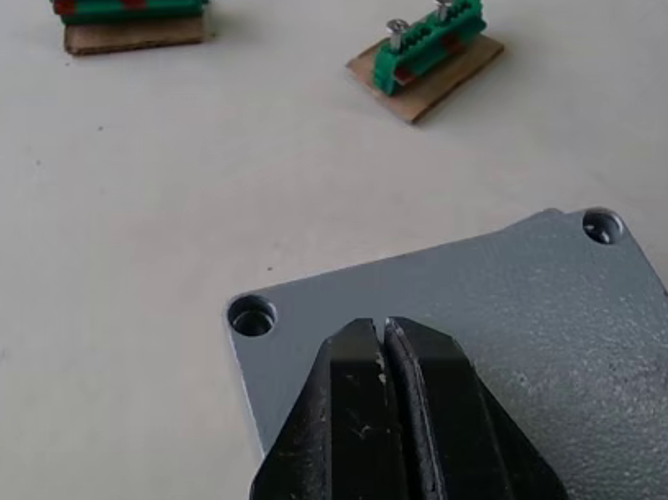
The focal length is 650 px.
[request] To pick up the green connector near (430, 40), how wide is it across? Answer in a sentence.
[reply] A gripper closing on the green connector near (430, 40) needs an opening of about 14 mm.
